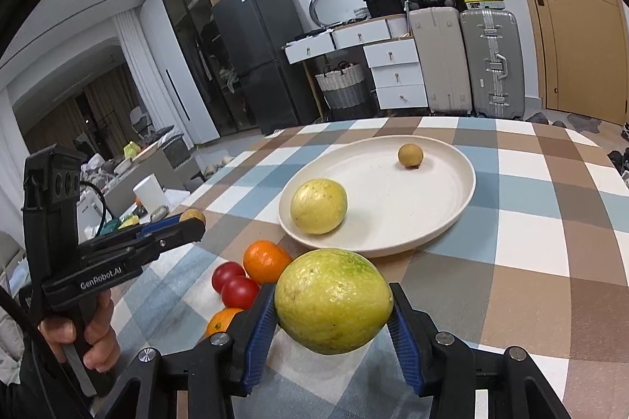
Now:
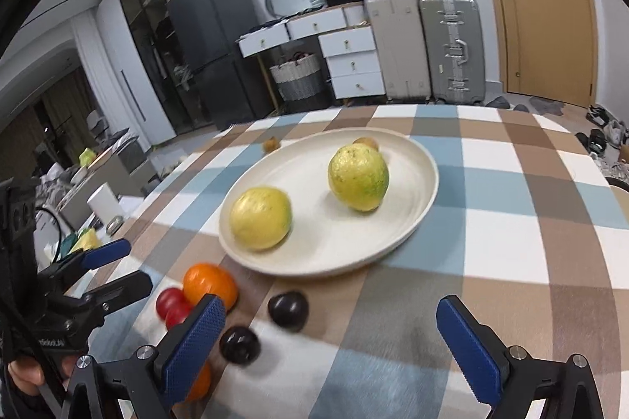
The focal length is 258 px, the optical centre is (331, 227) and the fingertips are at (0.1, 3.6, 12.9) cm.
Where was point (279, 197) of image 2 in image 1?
[338, 188]
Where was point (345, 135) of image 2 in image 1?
[393, 141]
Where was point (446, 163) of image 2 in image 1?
[483, 170]
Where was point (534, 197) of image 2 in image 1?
[561, 203]
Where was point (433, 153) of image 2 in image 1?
[471, 161]
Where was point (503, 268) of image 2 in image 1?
[529, 261]
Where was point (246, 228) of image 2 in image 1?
[307, 212]
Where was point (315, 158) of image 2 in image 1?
[366, 160]
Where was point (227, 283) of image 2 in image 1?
[286, 260]
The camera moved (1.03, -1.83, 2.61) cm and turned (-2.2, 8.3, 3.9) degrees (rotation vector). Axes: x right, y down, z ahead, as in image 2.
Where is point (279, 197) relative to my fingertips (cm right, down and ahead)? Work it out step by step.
Match in image 1: (338, 188)
Lens distortion: small
Without the rotation = (338, 188) rotated by (2.2, -8.3, -3.9) degrees = (297, 178)
Parallax in y = 178 − 197 = -19 px
Pixels from centre = 178 − 227 = -49 px
Depth = (focal length × move down − pixels from centre × move ahead) ÷ parallax = (258 × (-1.83) − (-49) × 2.61) ÷ (-19) = (-472.14 − (-127.89)) ÷ (-19) = -344.25 ÷ (-19) = 18.1 cm
Right of the camera = (x − centre x) × depth ÷ focal length = (279 − 331) × 18.1 ÷ 258 = -3.6 cm
Down from the camera = (y − centre y) × depth ÷ focal length = (197 − 227) × 18.1 ÷ 258 = -2.1 cm
Offset = (right, down, depth) − fingertips = (-3.6, -2.1, 18.1) − (0.1, 3.6, 12.9) = (-3.7, -5.7, 5.2) cm
Would closing now pinch that exact spot? no
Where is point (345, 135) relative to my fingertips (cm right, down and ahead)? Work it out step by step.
Match in image 1: (393, 141)
Lens distortion: small
Without the rotation = (393, 141) rotated by (2.2, -8.3, -3.9) degrees = (349, 129)
Parallax in y = 129 − 135 = -6 px, too small to triangulate
Depth by eye ≈ 28.0 cm
Right of the camera ≈ 1.5 cm
Down from the camera ≈ -10.5 cm
Offset = (right, down, depth) − fingertips = (1.5, -10.5, 28.0) − (0.1, 3.6, 12.9) = (1.4, -14.1, 15.1) cm
Would closing now pinch that exact spot? no
